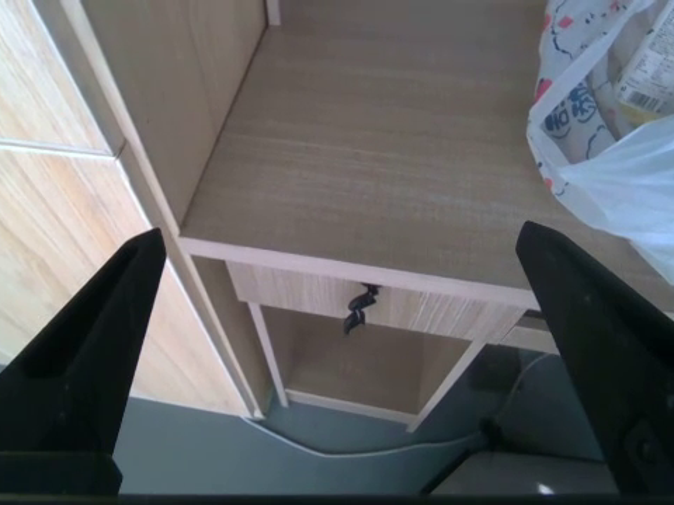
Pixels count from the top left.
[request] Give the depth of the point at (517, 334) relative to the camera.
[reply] 19.0 in.
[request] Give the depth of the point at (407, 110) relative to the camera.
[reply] 19.4 in.
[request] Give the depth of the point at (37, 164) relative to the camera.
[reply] 12.0 in.
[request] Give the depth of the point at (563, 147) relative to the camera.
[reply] 17.7 in.
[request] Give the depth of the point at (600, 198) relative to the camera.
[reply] 13.5 in.
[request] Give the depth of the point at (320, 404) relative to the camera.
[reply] 38.7 in.
